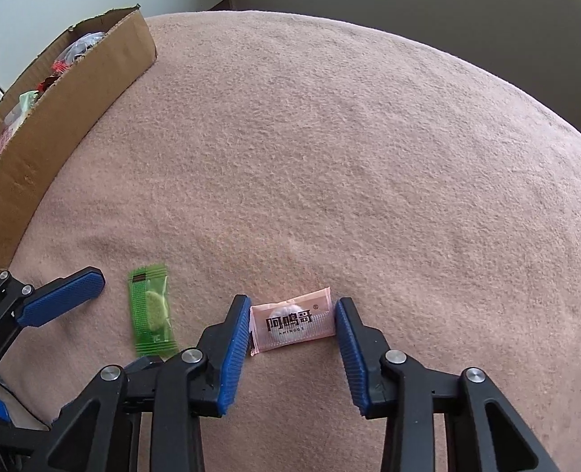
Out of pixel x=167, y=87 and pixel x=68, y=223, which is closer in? Going with pixel x=68, y=223.
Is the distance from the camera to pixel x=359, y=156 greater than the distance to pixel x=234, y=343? Yes
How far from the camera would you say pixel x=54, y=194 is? Roughly 17.2 cm from the viewpoint.
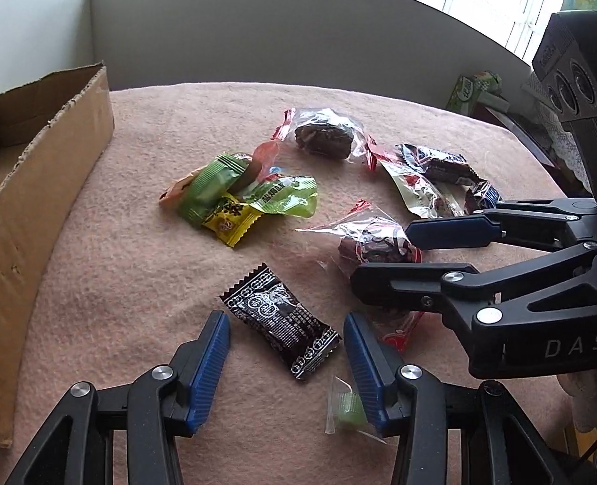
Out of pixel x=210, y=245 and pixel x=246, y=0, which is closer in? Going with pixel x=210, y=245.
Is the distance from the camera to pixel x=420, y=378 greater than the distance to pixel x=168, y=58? No
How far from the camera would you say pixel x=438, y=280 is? Roughly 10.0 cm from the viewpoint.
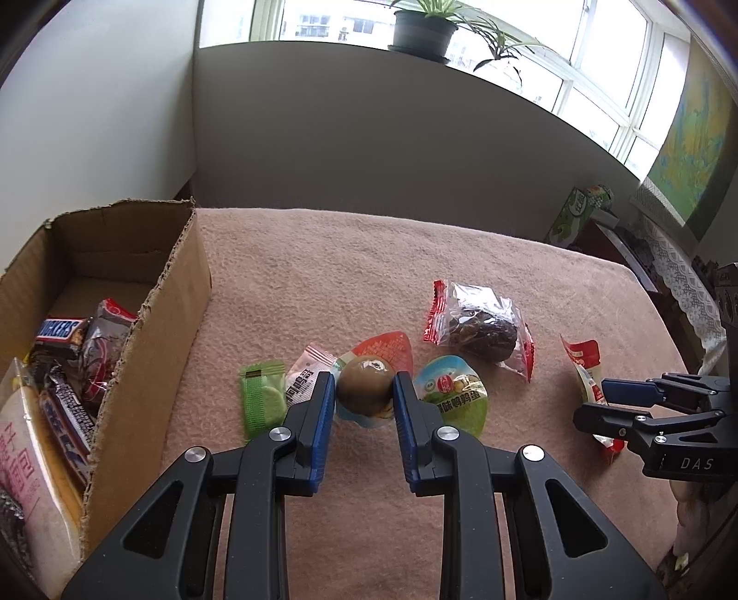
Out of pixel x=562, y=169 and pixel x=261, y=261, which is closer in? Going with pixel x=261, y=261.
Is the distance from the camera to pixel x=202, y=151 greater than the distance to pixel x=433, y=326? Yes
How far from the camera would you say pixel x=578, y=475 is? Roughly 11.6 cm from the viewpoint.
